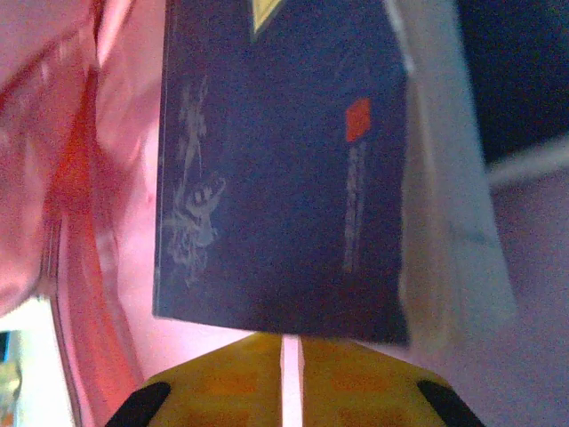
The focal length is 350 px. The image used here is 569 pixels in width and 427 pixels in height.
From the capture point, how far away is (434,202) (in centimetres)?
8.3

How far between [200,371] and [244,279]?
0.04 meters

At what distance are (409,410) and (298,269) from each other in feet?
0.16

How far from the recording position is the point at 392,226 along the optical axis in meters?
0.09

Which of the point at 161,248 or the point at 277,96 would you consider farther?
the point at 161,248

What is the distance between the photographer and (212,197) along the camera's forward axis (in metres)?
0.13

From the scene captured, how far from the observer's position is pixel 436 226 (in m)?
0.08

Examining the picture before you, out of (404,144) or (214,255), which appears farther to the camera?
(214,255)

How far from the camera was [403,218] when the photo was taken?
0.08 m

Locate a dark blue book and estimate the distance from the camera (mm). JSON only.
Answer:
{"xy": [276, 161], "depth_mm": 106}

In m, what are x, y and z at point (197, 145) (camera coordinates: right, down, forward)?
(-0.034, -0.028, 0.134)

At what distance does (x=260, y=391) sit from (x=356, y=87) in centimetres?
7.4

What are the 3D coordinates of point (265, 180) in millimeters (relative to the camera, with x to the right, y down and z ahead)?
(-6, -12, 109)

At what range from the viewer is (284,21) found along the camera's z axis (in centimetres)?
10.5

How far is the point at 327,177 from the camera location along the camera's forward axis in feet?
0.31

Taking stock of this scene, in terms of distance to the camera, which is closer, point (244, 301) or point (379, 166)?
point (379, 166)

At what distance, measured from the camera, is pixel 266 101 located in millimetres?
110

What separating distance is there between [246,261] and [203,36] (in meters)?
0.09
